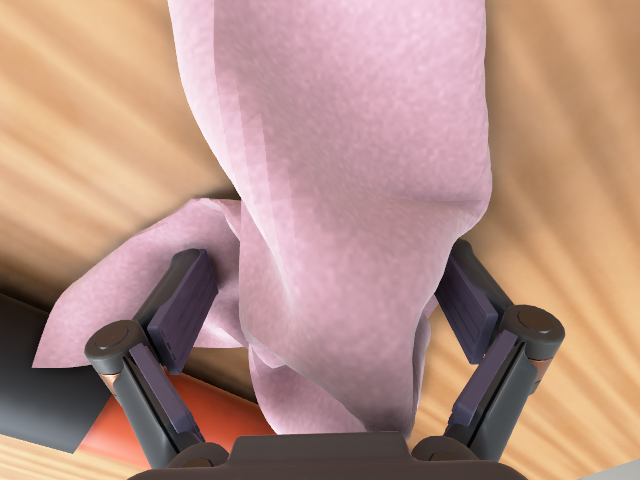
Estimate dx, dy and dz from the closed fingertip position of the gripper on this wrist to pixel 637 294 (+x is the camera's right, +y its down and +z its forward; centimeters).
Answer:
(15.5, 1.6, 1.3)

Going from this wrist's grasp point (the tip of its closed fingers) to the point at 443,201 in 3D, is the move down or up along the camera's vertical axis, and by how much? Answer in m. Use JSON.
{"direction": "up", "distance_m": 0.024}

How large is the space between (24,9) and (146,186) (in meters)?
0.058

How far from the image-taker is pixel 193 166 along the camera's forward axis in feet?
0.376

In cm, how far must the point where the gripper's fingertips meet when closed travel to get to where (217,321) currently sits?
5.6

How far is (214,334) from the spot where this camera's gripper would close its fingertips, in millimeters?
69

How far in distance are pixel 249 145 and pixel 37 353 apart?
13.2 cm

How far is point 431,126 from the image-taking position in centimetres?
9.4

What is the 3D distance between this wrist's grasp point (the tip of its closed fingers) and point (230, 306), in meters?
0.048

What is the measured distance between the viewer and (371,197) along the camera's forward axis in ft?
0.282

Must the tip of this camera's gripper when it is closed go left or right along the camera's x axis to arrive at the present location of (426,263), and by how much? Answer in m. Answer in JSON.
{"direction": "right", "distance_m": 0.025}

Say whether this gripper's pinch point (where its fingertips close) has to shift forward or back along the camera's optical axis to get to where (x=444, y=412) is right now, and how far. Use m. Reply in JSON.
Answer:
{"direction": "forward", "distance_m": 0.068}

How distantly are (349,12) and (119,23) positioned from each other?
6.9 centimetres

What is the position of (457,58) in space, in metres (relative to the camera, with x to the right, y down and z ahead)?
(0.038, -0.050, 0.084)

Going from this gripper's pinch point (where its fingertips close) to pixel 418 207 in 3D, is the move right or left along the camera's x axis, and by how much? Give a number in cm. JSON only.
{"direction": "right", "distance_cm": 2.8}

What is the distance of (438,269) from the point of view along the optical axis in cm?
7.7

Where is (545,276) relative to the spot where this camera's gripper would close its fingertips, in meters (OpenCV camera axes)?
(0.105, 0.006, 0.007)

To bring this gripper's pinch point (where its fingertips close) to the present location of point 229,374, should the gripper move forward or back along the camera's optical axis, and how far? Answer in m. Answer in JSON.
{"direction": "forward", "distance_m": 0.045}

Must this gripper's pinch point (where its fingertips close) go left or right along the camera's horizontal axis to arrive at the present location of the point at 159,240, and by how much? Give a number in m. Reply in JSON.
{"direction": "left", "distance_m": 0.066}

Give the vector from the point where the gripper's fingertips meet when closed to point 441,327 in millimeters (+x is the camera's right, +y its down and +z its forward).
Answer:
(64, 35, 25)
